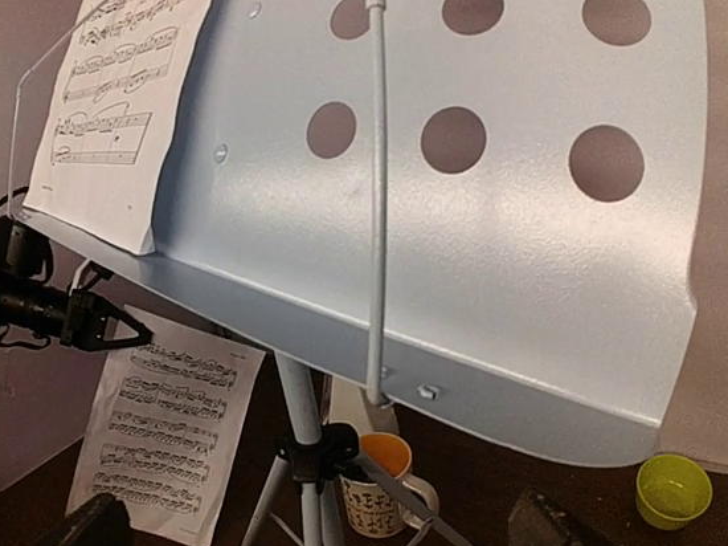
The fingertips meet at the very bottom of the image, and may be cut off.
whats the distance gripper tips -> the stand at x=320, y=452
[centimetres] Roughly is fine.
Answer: Distance is 20 cm.
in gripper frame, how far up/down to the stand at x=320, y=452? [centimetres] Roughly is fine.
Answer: It's 13 cm down in the gripper's frame.
